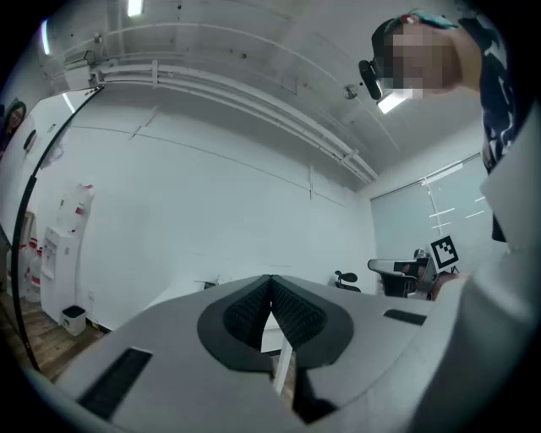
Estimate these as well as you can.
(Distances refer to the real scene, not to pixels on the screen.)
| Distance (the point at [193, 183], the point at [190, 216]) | 0.32 m. |
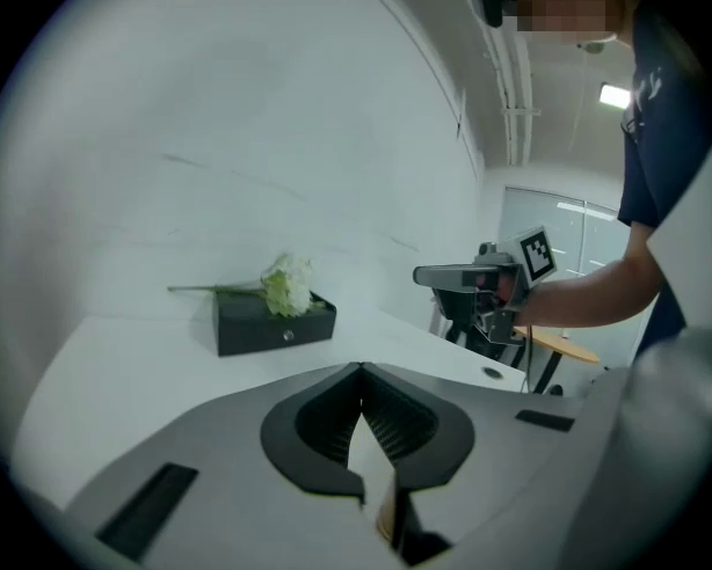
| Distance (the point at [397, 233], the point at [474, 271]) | 0.57 m. |
